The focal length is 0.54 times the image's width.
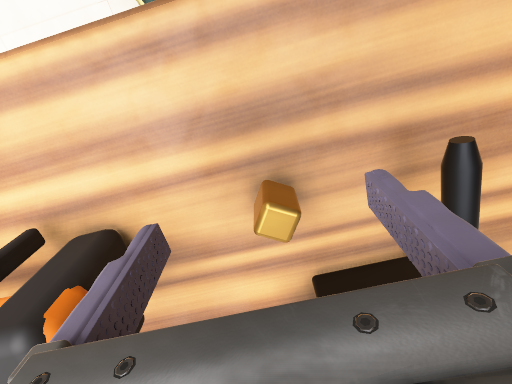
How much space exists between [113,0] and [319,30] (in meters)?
1.020

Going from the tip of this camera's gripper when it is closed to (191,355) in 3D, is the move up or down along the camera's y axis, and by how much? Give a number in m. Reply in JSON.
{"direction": "down", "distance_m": 0.021}

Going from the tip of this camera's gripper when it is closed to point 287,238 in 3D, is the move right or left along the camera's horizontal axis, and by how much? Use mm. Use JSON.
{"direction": "right", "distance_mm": 20}

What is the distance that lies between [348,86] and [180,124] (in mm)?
130

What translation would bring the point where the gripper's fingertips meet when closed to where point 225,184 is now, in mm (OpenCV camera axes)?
(-29, -18, 89)

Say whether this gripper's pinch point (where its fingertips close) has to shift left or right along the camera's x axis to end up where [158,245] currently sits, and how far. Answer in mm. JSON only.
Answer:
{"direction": "left", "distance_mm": 54}

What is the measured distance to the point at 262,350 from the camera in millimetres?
55

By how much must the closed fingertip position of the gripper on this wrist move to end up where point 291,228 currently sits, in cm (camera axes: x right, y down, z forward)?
(2.3, 1.4, 5.2)

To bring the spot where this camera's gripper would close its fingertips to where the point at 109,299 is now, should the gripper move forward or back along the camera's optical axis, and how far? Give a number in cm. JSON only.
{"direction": "back", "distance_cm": 4.8}

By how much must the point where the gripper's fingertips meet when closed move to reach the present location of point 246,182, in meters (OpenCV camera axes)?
(-0.011, -0.020, 0.089)

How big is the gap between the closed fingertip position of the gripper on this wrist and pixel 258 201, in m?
0.070

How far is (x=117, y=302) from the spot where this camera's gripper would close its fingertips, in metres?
0.077

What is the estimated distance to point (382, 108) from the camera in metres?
0.215

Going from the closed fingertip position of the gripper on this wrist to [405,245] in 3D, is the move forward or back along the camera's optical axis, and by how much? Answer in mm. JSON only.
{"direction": "back", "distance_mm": 44}

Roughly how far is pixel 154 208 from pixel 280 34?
17.3cm

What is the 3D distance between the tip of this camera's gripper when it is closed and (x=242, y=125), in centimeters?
9.5

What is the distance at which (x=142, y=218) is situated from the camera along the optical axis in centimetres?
25.6

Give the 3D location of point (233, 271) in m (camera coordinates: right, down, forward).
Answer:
(-0.022, 0.079, 0.280)

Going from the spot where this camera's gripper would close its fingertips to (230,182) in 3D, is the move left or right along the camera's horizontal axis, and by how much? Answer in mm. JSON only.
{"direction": "left", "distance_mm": 25}

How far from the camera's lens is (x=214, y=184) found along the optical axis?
24.2 cm
